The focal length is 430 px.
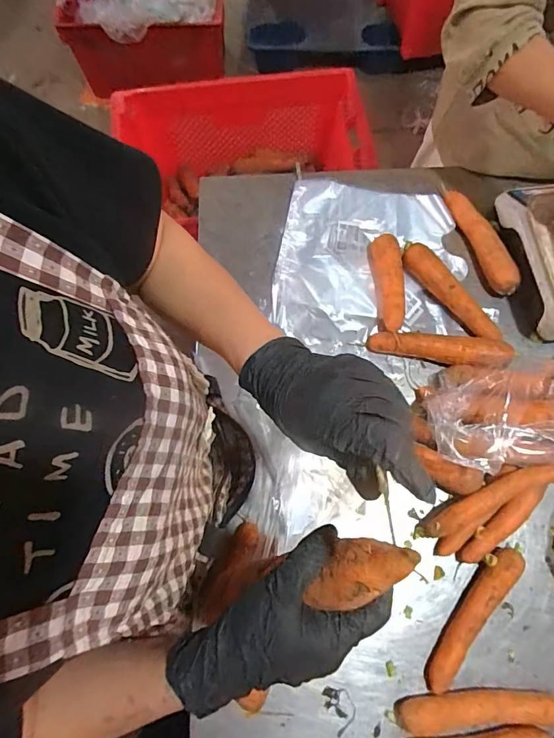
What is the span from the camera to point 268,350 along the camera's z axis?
0.327 meters

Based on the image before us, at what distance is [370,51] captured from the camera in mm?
1768

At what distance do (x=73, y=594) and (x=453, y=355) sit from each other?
561 mm

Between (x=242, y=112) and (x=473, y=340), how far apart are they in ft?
2.963

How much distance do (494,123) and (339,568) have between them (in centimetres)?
76.4

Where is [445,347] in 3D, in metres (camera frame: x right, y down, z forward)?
(0.249, -0.032, 0.635)

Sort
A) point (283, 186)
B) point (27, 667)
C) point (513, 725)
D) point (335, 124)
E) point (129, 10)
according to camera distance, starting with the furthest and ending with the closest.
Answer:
1. point (129, 10)
2. point (335, 124)
3. point (283, 186)
4. point (513, 725)
5. point (27, 667)

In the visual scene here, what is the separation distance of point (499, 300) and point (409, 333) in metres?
0.172

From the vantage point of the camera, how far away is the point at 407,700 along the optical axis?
520mm

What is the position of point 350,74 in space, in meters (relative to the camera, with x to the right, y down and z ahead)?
(0.186, -0.746, 1.087)

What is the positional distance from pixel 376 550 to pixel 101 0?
213.2 centimetres

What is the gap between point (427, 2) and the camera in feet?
4.953

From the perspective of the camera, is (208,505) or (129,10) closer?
(208,505)

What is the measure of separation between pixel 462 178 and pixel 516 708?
782mm

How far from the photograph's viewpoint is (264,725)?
522 millimetres

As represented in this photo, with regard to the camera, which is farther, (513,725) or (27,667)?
(513,725)

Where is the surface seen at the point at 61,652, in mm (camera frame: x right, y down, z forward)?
(-118, 154, 233)

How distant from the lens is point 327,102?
111.2 cm

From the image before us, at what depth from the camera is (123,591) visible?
0.265 metres

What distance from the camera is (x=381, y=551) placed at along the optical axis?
0.856 ft

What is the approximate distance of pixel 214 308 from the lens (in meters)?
0.364

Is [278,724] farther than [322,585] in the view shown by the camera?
Yes

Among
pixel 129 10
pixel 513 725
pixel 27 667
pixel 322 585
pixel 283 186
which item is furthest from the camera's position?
pixel 129 10
